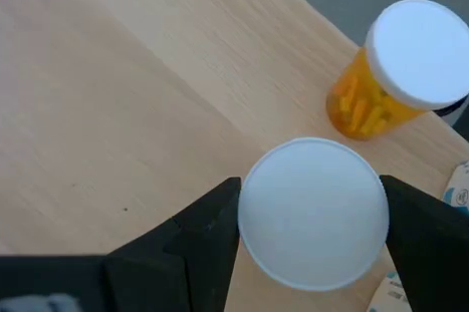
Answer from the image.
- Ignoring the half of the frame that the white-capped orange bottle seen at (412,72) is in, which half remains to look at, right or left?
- left
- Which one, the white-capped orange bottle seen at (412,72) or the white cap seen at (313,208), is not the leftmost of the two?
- the white-capped orange bottle
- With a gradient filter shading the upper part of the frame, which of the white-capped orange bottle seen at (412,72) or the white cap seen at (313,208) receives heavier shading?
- the white-capped orange bottle
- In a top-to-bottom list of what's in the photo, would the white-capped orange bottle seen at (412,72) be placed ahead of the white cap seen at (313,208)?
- yes
